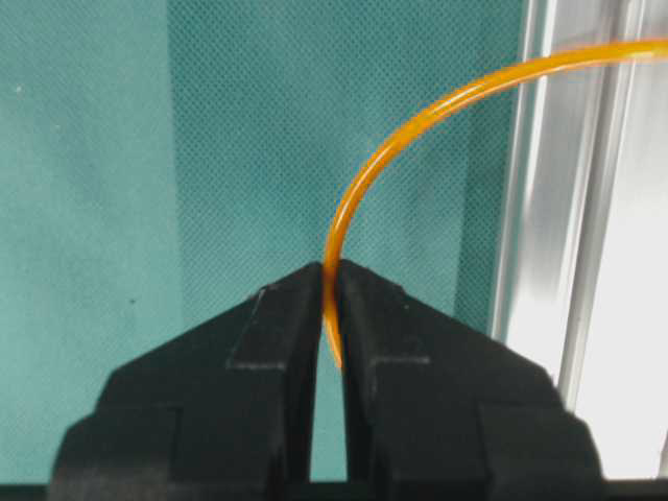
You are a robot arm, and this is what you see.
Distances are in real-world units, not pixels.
dist point (71, 459) to point (625, 125)	5.7 in
point (586, 125) / point (84, 229) distance	5.7 in
real distance point (72, 325) to point (383, 33)	5.2 in
shallower of point (383, 33) and point (227, 328)	point (227, 328)
sensor-to-point (71, 459) distance	2.7 in
depth reading for point (84, 229)	8.1 in
